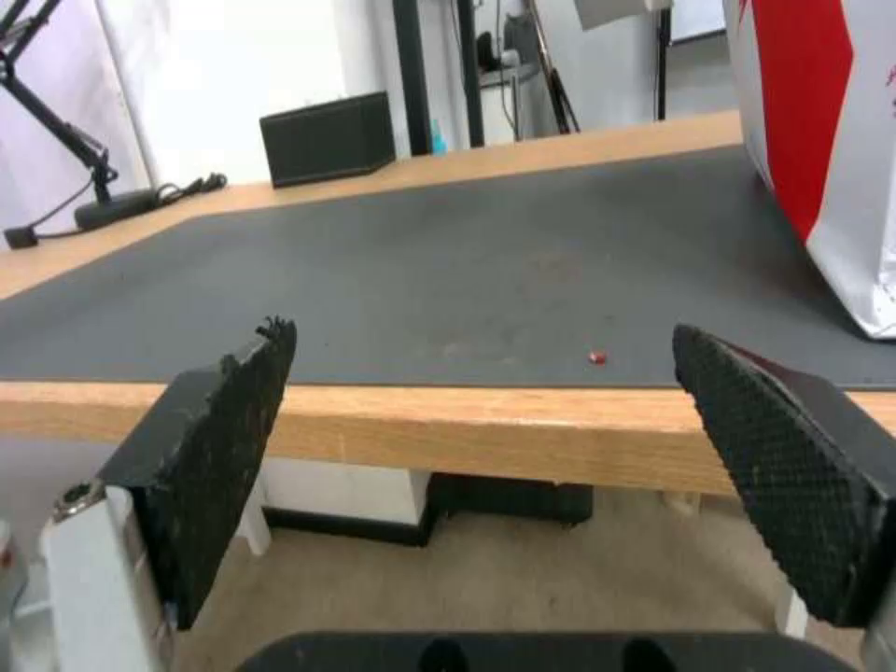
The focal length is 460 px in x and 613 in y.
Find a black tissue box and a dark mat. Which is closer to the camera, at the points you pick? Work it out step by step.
Black tissue box: at (327, 139), depth ≈ 80.2 cm
Dark mat: at (449, 253), depth ≈ 39.8 cm
Compare the depths: 39.8 < 80.2
Closer: dark mat
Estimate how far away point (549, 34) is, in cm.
287.3
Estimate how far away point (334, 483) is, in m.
1.260
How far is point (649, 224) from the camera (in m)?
0.380
